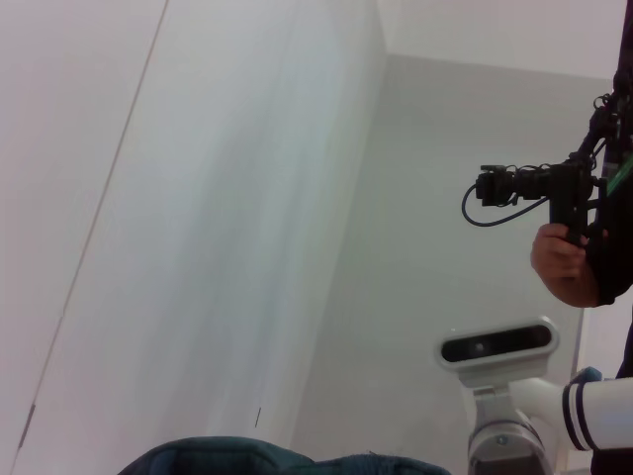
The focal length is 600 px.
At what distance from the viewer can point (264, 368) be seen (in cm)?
122.0

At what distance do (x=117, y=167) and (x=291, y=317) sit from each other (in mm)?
747

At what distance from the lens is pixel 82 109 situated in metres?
0.577

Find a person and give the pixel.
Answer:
(580,257)

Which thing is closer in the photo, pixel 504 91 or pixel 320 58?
pixel 320 58

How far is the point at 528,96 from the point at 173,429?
53.29 inches

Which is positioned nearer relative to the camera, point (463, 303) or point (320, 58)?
point (320, 58)

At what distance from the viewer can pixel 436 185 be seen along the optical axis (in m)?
1.673

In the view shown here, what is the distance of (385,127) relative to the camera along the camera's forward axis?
1.731 meters

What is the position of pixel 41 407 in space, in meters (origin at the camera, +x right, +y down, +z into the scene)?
(-0.265, 0.164, 0.600)

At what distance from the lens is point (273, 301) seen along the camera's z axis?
3.903ft

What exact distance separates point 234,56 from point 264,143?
0.608ft

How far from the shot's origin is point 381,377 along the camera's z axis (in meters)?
1.549

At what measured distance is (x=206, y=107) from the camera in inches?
31.65

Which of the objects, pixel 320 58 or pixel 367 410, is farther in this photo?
pixel 367 410

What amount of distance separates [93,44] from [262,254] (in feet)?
1.867

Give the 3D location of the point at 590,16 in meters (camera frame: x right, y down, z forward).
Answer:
(0.813, -0.651, 1.761)

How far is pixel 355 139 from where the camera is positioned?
5.212 ft
